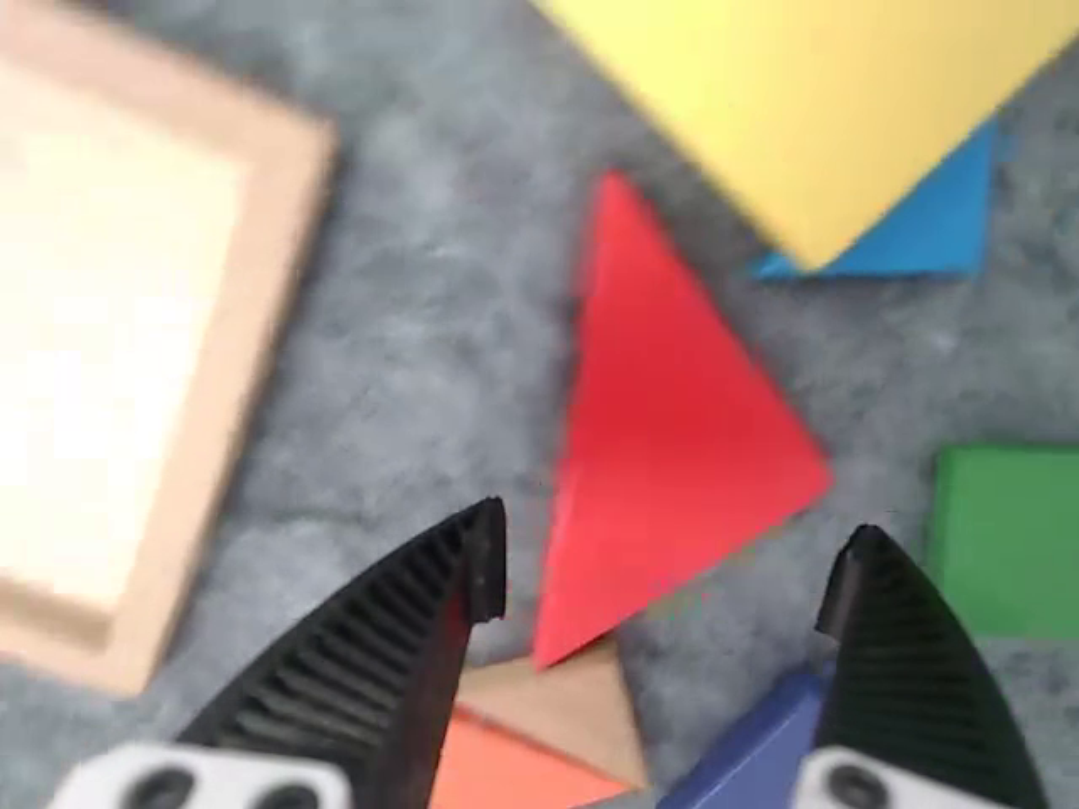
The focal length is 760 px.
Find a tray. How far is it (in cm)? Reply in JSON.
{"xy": [253, 361], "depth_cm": 12.7}
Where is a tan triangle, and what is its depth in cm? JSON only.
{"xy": [567, 708], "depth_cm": 15.3}
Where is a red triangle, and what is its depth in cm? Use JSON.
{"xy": [665, 447], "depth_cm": 13.4}
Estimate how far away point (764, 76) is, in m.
0.106
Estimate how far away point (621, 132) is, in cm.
12.2
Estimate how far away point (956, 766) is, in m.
0.075
